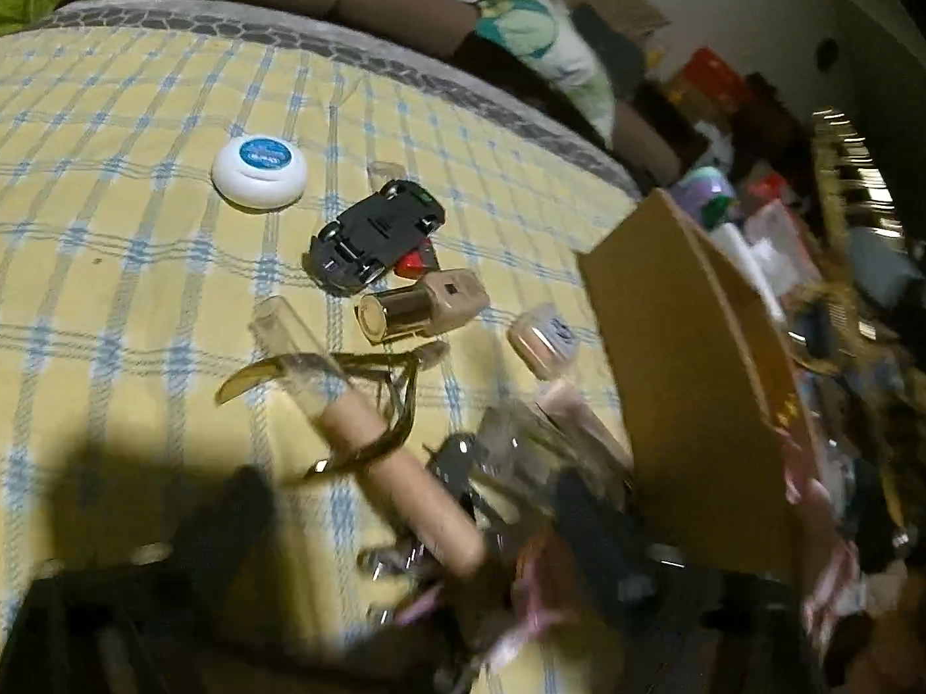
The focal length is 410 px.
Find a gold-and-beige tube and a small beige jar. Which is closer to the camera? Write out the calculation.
Gold-and-beige tube: at (423, 302), depth ≈ 16.4 cm
Small beige jar: at (544, 335), depth ≈ 19.6 cm
Depths: 16.4 < 19.6
Closer: gold-and-beige tube
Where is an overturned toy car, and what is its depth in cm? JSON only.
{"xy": [376, 237], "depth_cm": 16.5}
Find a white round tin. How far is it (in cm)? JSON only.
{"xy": [259, 172], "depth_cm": 15.8}
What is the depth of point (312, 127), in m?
0.210
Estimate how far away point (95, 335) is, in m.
0.108
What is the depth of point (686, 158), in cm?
111.7
